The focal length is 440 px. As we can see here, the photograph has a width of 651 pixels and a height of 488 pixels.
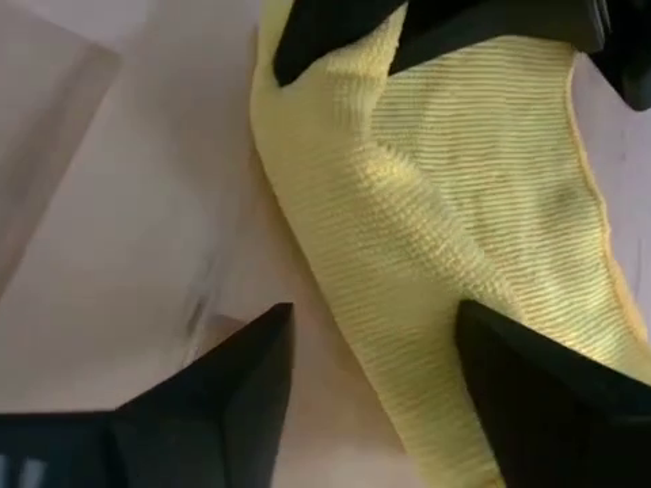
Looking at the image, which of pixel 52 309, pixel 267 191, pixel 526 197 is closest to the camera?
pixel 52 309

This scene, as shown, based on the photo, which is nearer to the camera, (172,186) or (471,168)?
(172,186)

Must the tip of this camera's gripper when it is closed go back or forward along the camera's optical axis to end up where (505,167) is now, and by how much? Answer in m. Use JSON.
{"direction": "forward", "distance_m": 0.040}

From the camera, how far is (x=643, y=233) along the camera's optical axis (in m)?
0.182

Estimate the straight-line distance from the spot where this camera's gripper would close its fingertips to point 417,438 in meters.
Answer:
0.033

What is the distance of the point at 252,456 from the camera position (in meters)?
0.072

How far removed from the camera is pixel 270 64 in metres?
0.118

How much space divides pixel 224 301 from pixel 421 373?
5.3 cm

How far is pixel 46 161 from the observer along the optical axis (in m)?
0.105

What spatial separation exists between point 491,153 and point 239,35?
8.9 centimetres

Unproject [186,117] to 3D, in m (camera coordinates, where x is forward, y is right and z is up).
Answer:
(0.120, -0.037, 0.034)

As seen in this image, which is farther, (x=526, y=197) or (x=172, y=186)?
(x=526, y=197)

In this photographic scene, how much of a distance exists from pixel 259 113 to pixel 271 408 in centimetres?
7.7

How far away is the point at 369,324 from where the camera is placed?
0.114 meters

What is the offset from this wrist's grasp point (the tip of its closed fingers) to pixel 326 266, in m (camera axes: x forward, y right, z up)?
(0.008, -0.013, 0.013)

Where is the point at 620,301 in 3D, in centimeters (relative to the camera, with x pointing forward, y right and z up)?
(15.4, 10.5, -2.1)

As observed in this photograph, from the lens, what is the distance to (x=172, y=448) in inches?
1.78

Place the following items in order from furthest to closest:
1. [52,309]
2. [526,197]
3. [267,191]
[526,197]
[267,191]
[52,309]

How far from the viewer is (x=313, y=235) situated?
0.383 feet

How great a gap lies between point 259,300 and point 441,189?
65 mm

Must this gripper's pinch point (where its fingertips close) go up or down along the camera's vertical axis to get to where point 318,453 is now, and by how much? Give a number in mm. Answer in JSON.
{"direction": "down", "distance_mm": 35}

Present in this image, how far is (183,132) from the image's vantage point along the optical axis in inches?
4.68

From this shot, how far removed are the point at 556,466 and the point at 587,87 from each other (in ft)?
0.580

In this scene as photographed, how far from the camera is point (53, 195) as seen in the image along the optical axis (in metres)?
0.104

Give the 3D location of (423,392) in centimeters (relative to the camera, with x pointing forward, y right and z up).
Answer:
(11.1, 2.5, -3.8)

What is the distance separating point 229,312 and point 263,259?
0.017 meters

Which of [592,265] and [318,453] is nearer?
[318,453]
